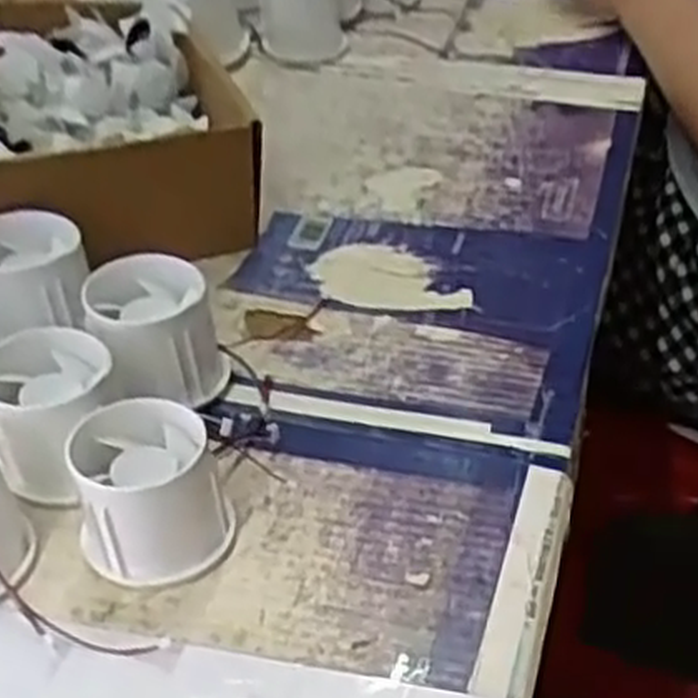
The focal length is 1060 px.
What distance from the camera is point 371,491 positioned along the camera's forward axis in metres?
0.446

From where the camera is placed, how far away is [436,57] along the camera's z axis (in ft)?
2.568

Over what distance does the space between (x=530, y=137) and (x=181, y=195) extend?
231mm

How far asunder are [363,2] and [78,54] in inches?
9.79

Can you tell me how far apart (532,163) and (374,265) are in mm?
138

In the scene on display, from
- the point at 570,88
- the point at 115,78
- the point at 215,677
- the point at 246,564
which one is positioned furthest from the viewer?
the point at 570,88

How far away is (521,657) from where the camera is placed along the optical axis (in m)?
0.375

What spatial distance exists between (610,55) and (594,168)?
6.92 inches

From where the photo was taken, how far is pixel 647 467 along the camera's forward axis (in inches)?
35.60

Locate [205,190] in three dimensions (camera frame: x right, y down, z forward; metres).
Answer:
(-0.070, -0.077, 0.574)

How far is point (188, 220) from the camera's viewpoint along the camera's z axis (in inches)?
22.55

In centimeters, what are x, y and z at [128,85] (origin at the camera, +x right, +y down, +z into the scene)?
(-11.7, -13.8, 63.4)

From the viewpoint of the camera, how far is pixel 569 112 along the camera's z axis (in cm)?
72.4

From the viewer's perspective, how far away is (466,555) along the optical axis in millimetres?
410

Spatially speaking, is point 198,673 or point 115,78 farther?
point 115,78

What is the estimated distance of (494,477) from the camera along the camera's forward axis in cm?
44.5

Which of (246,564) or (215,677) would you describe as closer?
(215,677)

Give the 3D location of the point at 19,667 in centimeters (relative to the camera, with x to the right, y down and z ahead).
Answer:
(-11.6, 11.3, 37.7)

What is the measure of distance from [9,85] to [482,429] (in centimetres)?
34.1

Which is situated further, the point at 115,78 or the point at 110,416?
the point at 115,78

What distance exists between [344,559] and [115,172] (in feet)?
0.761

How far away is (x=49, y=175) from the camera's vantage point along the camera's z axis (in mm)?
527

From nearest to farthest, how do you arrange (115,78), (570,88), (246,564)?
(246,564), (115,78), (570,88)
